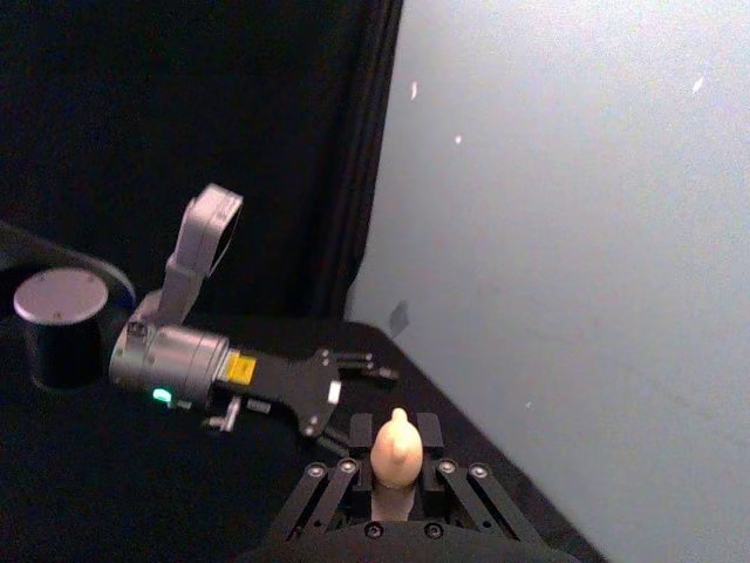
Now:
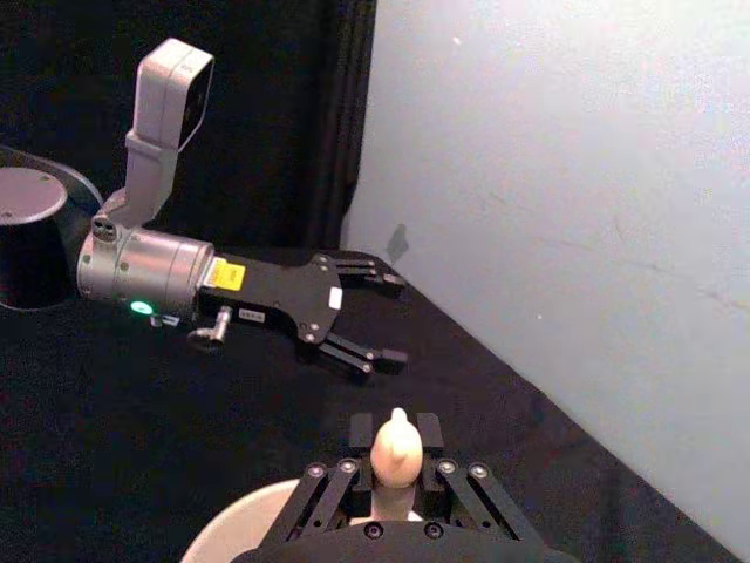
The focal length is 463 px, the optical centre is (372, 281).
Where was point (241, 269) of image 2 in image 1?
[252, 363]
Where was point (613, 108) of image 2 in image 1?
[592, 220]
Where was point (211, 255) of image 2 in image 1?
[226, 348]
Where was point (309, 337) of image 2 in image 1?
[309, 430]
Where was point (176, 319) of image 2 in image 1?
[189, 403]
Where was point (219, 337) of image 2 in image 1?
[229, 427]
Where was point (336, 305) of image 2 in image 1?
[335, 399]
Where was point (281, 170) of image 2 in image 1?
[293, 241]
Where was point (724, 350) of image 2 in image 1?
[692, 453]
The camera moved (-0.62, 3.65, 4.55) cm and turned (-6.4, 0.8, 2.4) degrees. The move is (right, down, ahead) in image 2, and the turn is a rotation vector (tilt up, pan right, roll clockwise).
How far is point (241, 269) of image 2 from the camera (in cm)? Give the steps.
Match in image 1: (252, 363)
Lens distortion: small
With the camera's turn undone = (252, 363) rotated by (6.4, -0.8, -2.4) degrees = (249, 316)
Parallax in y = 316 - 269 = 47 px
Pixels from centre = 316 - 281 = 35 px
Depth = (focal length * move down - pixels from centre * move ahead) / parallax = (463 * 3.65 - 35 * 4.55) / 47 = (1689.95 - 159.25) / 47 = 1530.7 / 47 = 32.6 cm
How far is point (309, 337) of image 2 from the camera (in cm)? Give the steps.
Match in image 1: (309, 430)
Lens distortion: small
With the camera's turn undone = (309, 430) rotated by (6.4, -0.8, -2.4) degrees = (309, 377)
Parallax in y = 377 - 337 = 40 px
Pixels from centre = 377 - 281 = 96 px
Depth = (focal length * move down - pixels from centre * move ahead) / parallax = (463 * 3.65 - 96 * 4.55) / 40 = (1689.95 - 436.8) / 40 = 1253.15 / 40 = 31.3 cm
